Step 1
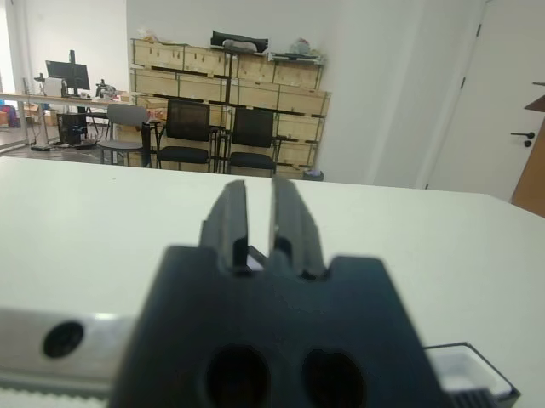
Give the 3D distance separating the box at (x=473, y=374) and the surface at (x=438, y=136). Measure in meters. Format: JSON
{"estimate_m": 3.231}
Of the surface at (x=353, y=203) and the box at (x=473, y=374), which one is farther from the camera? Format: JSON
{"estimate": "surface at (x=353, y=203)"}
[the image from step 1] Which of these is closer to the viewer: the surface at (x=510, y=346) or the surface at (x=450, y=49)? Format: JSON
{"estimate": "surface at (x=510, y=346)"}
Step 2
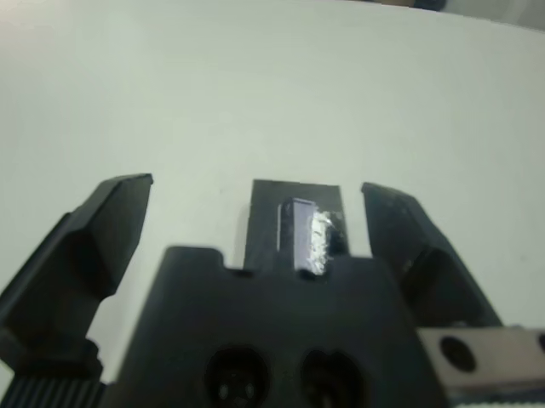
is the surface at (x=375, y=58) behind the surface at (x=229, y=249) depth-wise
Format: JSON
{"estimate": true}
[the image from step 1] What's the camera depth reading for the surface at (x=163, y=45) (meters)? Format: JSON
{"estimate_m": 2.477}
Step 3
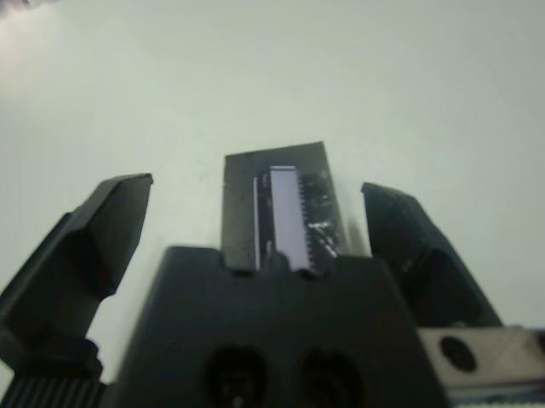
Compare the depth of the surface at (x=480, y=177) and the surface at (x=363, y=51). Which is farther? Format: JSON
{"estimate": "surface at (x=363, y=51)"}
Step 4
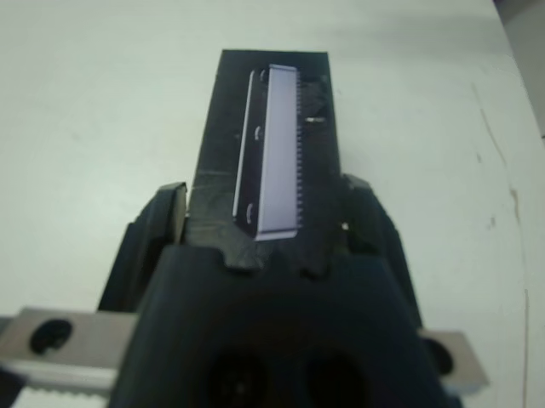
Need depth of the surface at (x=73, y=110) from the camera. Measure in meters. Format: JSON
{"estimate_m": 0.192}
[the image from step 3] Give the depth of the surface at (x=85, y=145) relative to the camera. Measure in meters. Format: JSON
{"estimate_m": 0.199}
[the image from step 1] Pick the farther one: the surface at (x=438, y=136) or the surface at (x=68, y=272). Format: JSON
{"estimate": "surface at (x=438, y=136)"}
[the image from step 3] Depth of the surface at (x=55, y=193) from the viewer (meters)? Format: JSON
{"estimate_m": 0.181}
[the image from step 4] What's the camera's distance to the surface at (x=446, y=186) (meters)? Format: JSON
{"estimate_m": 0.186}
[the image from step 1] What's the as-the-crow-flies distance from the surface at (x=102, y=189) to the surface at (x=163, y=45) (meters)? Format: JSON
{"estimate_m": 2.617}
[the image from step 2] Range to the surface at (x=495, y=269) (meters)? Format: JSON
{"estimate_m": 0.155}
